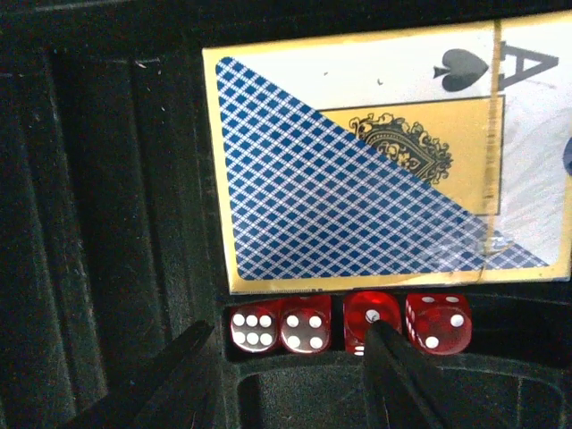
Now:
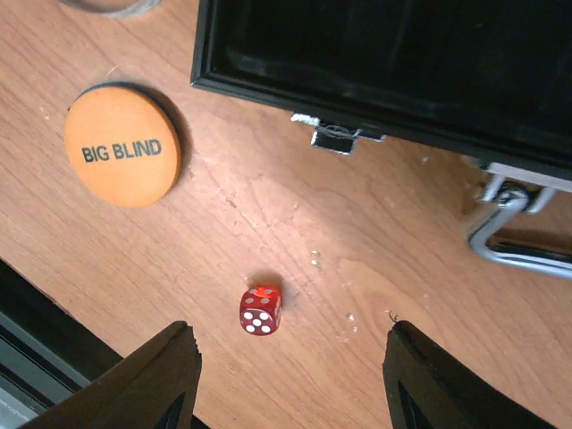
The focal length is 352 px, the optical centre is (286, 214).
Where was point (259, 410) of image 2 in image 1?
out of view
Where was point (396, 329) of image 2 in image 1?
on the gripper
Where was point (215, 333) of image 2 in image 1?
out of view
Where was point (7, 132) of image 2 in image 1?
out of view
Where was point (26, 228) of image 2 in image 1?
out of view
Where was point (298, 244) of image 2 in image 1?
out of view
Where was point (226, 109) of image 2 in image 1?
out of view
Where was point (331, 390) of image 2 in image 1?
out of view
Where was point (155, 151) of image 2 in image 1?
out of view
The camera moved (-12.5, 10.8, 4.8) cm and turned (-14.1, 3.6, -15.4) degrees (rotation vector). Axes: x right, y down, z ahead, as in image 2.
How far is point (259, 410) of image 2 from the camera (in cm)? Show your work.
In image 1: out of view, so can't triangulate
Estimated depth ≈ 19.2 cm
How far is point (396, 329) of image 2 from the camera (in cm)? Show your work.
In image 1: it moves with the camera, so can't triangulate
Estimated depth ≈ 8.3 cm
